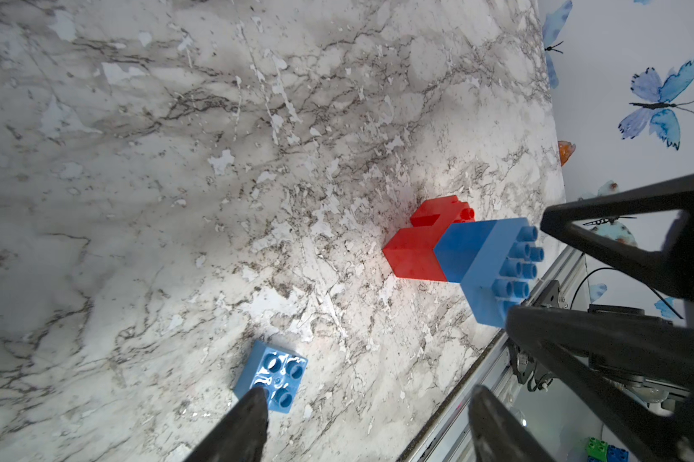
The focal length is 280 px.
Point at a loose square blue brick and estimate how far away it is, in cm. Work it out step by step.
Pixel: (273, 375)
Edges: (244, 368), (298, 388)
Size in the image = sqrt((298 - 244)^2 + (388 - 368)^2) = 58 px
Physical size: about 3.6 cm
Distance = focal length * physical size / size in the image = 280 * 3.6 / 58 = 17.4 cm
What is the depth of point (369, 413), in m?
0.247
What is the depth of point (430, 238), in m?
0.228
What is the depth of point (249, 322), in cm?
18.5
